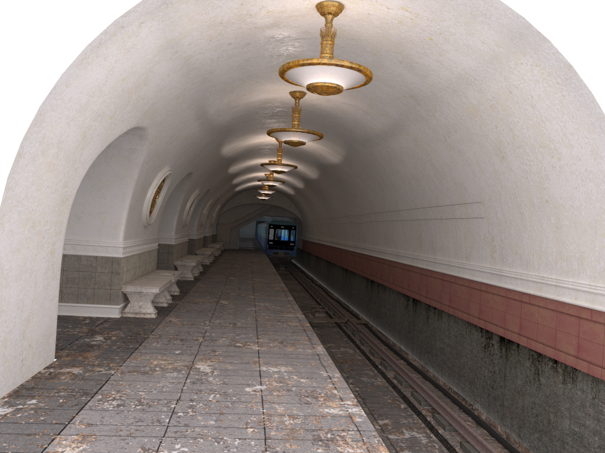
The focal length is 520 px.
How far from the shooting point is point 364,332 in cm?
1273

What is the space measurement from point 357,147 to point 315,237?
1592 cm

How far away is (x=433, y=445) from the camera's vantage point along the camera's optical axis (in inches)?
273

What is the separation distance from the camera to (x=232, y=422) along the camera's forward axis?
425 centimetres

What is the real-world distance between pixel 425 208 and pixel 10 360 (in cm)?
767

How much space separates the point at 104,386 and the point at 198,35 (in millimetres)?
3691

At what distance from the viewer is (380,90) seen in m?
7.99

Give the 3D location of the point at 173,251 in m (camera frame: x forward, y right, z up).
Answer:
(14.43, -3.55, -0.69)

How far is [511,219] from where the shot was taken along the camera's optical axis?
699 centimetres

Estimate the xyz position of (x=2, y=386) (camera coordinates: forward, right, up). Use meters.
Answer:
(4.49, -2.57, -1.37)

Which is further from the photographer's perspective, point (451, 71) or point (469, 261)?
point (469, 261)

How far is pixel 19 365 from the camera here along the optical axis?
4824 millimetres

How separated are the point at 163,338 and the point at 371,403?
3554mm

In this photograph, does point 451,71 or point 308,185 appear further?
point 308,185

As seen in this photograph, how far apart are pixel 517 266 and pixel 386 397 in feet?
11.0

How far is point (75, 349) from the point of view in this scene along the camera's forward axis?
6.26 m

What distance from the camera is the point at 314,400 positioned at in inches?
194

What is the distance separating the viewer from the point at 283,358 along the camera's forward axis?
6.43 meters

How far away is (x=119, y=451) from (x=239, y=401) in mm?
1364

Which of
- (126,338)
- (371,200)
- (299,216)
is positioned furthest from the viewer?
(299,216)

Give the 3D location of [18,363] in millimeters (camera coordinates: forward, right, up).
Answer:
(4794, -2597, -1251)

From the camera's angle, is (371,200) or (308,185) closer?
(371,200)

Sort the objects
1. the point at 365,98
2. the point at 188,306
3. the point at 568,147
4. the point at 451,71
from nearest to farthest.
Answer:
the point at 568,147, the point at 451,71, the point at 365,98, the point at 188,306
